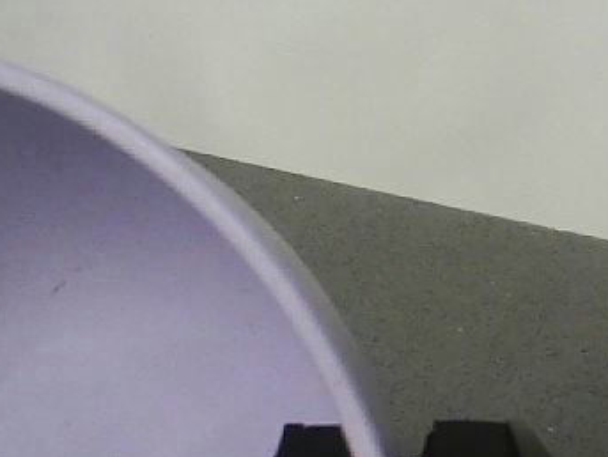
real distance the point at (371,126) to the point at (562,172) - 0.17 meters.
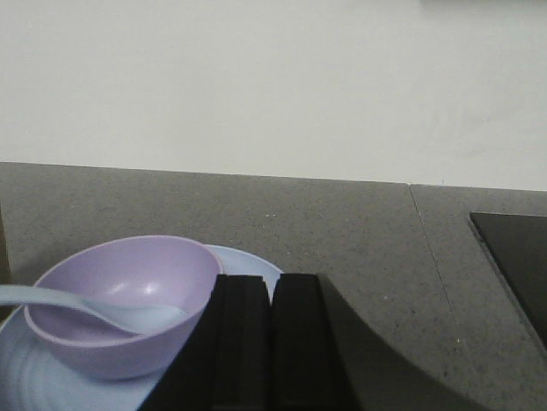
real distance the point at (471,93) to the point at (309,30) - 0.24 meters.
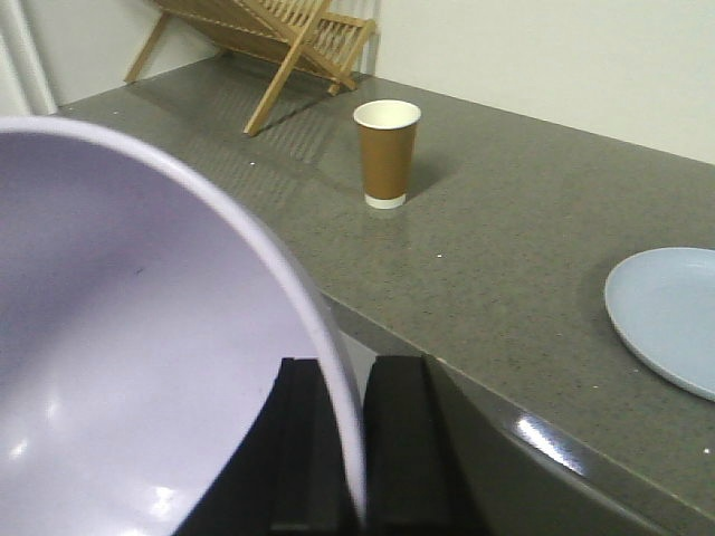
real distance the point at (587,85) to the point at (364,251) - 0.53 meters.
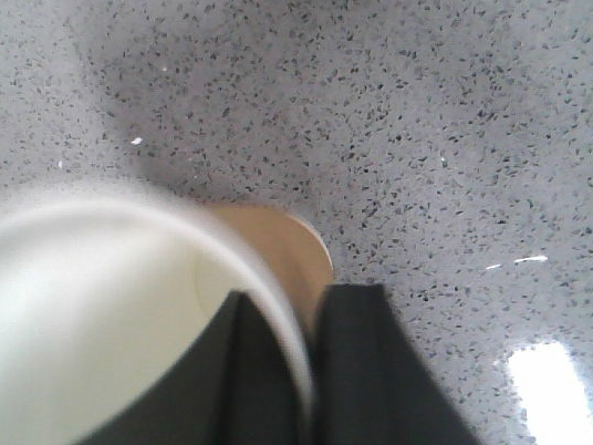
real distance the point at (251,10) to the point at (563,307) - 0.18 meters.
